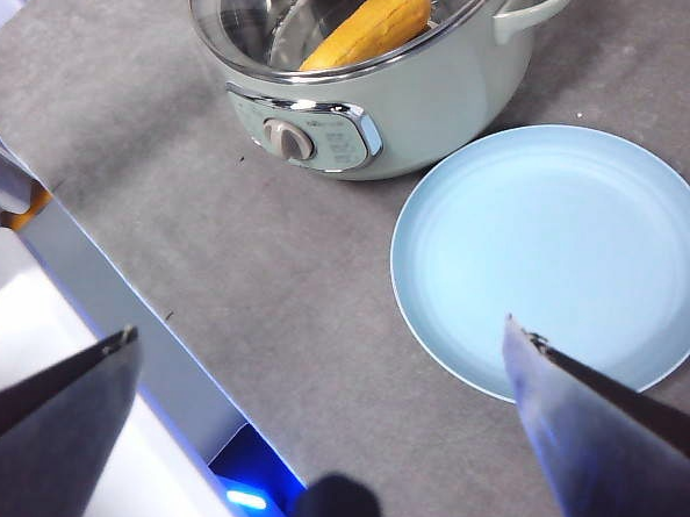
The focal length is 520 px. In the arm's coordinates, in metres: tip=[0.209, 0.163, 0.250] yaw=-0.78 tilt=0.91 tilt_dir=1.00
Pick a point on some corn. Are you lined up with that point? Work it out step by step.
Corn: pixel (394, 15)
Spot straight below the gripper: (420, 460)
Offset right in the picture ~ 0.012 m (measured parallel to the ground, though from here the point appears left of the landing spot)
Offset up in the picture ~ 0.300 m
Picture right, in the arm's axes = (cos(yaw), sin(yaw)) = (cos(-0.78), sin(-0.78)) = (0.711, -0.703)
Picture up, in the arm's axes = (-sin(yaw), cos(yaw)) = (0.703, 0.711)
Move = offset right * picture right + offset up * picture up = 0.012 * (0.711, -0.703) + 0.300 * (0.703, 0.711) = (0.219, 0.205) m
Goal = tip + move = (0.209, 0.163) + (0.219, 0.205) = (0.428, 0.368) m
Distance to move = sqrt(0.219**2 + 0.205**2) = 0.300 m
Lined up (within 0.02 m)? 0.300 >= 0.02, so no
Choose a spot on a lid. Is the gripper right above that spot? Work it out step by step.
Lid: pixel (263, 15)
Spot straight below the gripper: (420, 460)
Offset right in the picture ~ -0.094 m
Offset up in the picture ~ 0.331 m
Picture right, in the arm's axes = (cos(yaw), sin(yaw)) = (cos(-0.78), sin(-0.78)) = (0.711, -0.703)
Picture up, in the arm's axes = (-sin(yaw), cos(yaw)) = (0.703, 0.711)
Move = offset right * picture right + offset up * picture up = -0.094 * (0.711, -0.703) + 0.331 * (0.703, 0.711) = (0.166, 0.301) m
Goal = tip + move = (0.209, 0.163) + (0.166, 0.301) = (0.375, 0.464) m
Distance to move = sqrt(0.166**2 + 0.301**2) = 0.344 m
Lined up (within 0.02 m)? 0.344 >= 0.02, so no
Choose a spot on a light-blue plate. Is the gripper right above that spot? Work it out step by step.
Light-blue plate: pixel (548, 224)
Spot straight below the gripper: (420, 460)
Offset right in the picture ~ 0.103 m
Offset up in the picture ~ 0.149 m
Picture right, in the arm's axes = (cos(yaw), sin(yaw)) = (cos(-0.78), sin(-0.78)) = (0.711, -0.703)
Picture up, in the arm's axes = (-sin(yaw), cos(yaw)) = (0.703, 0.711)
Move = offset right * picture right + offset up * picture up = 0.103 * (0.711, -0.703) + 0.149 * (0.703, 0.711) = (0.178, 0.034) m
Goal = tip + move = (0.209, 0.163) + (0.178, 0.034) = (0.387, 0.197) m
Distance to move = sqrt(0.178**2 + 0.034**2) = 0.181 m
Lined up (within 0.02 m)? 0.181 >= 0.02, so no
